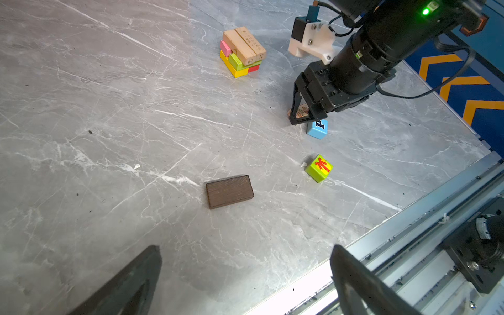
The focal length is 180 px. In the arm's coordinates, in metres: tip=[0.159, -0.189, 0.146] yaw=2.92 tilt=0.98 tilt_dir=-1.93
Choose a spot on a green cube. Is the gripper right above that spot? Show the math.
Green cube: at (319, 169)
Where the gripper would land: (219, 257)
Offset right in the picture ≈ 0.140 m
Offset up in the picture ≈ 0.110 m
Picture right, in the arm's axes = (cos(yaw), sin(yaw)) = (cos(2.92), sin(2.92)) = (-0.976, 0.220)
Picture up, in the arm's axes = (-sin(yaw), cos(yaw)) = (-0.220, -0.976)
Move = offset right × picture right + offset up × picture up = 0.140 × (-0.976, 0.220) + 0.110 × (-0.220, -0.976) = (-0.161, -0.077) m
New position = tip + move = (0.159, -0.189) + (-0.161, -0.077) = (-0.002, -0.266) m
Length of the move = √((-0.161)² + (-0.077)²) = 0.178 m
Lined up (within 0.02 m)? 0.178 ≥ 0.02, so no
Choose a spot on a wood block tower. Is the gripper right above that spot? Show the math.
Wood block tower: at (242, 51)
Where the gripper would land: (219, 257)
Offset right in the picture ≈ 0.014 m
Offset up in the picture ≈ 0.300 m
Picture right, in the arm's axes = (cos(yaw), sin(yaw)) = (cos(2.92), sin(2.92)) = (-0.976, 0.220)
Picture up, in the arm's axes = (-sin(yaw), cos(yaw)) = (-0.220, -0.976)
Move = offset right × picture right + offset up × picture up = 0.014 × (-0.976, 0.220) + 0.300 × (-0.220, -0.976) = (-0.080, -0.290) m
New position = tip + move = (0.159, -0.189) + (-0.080, -0.290) = (0.079, -0.479) m
Length of the move = √((-0.080)² + (-0.290)²) = 0.301 m
Lined up (within 0.02 m)? 0.301 ≥ 0.02, so no
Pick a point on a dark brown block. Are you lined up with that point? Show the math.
Dark brown block: at (228, 192)
Where the gripper would land: (219, 257)
Offset right in the picture ≈ 0.005 m
Offset up in the picture ≈ 0.071 m
Picture right, in the arm's axes = (cos(yaw), sin(yaw)) = (cos(2.92), sin(2.92)) = (-0.976, 0.220)
Picture up, in the arm's axes = (-sin(yaw), cos(yaw)) = (-0.220, -0.976)
Move = offset right × picture right + offset up × picture up = 0.005 × (-0.976, 0.220) + 0.071 × (-0.220, -0.976) = (-0.020, -0.068) m
New position = tip + move = (0.159, -0.189) + (-0.020, -0.068) = (0.139, -0.257) m
Length of the move = √((-0.020)² + (-0.068)²) = 0.071 m
Lined up (within 0.02 m)? 0.071 ≥ 0.02, so no
